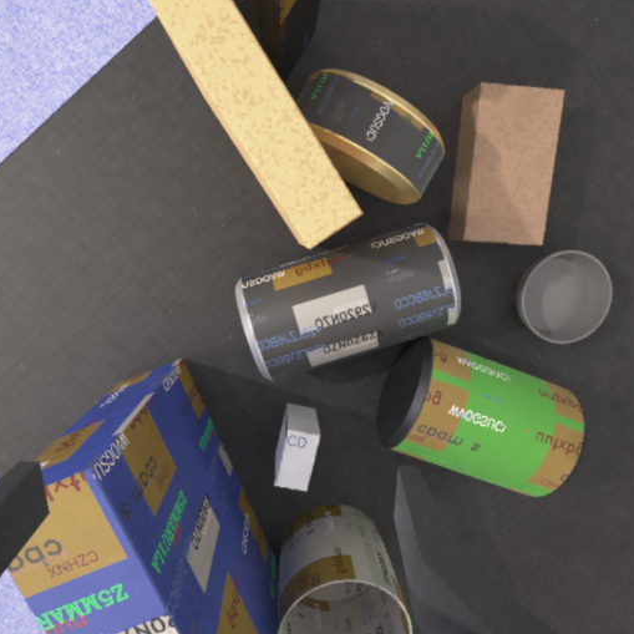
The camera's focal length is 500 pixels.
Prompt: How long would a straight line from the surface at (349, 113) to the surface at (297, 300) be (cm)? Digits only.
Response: 10

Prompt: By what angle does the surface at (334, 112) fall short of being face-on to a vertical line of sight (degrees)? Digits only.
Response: 31

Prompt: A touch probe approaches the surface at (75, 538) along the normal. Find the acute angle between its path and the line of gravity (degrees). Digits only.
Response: 0

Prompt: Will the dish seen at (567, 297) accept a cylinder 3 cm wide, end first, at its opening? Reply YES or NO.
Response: YES

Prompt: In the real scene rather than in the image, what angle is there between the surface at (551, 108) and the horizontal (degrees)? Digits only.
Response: 0

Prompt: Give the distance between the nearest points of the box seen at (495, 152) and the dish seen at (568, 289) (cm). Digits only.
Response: 1

